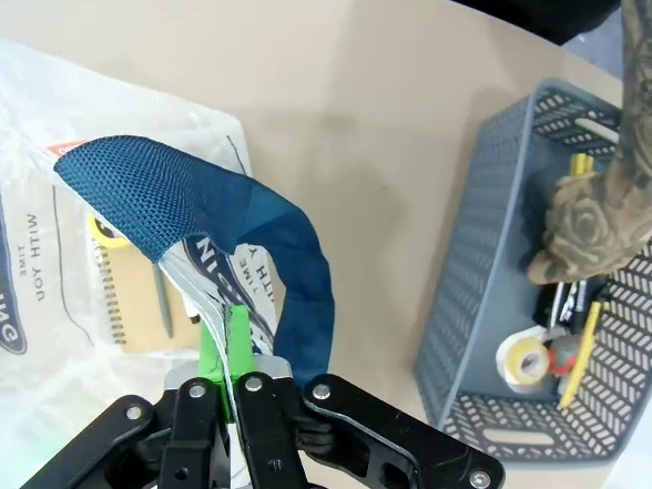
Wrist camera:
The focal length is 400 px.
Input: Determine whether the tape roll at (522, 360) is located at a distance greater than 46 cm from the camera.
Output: No.
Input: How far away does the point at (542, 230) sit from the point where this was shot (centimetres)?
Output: 31.1 cm.
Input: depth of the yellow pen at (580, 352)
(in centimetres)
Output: 30.2 cm.
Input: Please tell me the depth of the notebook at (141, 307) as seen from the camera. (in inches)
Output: 10.9 in.
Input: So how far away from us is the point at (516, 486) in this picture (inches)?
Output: 13.5 in.
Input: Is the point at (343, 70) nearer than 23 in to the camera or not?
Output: Yes.
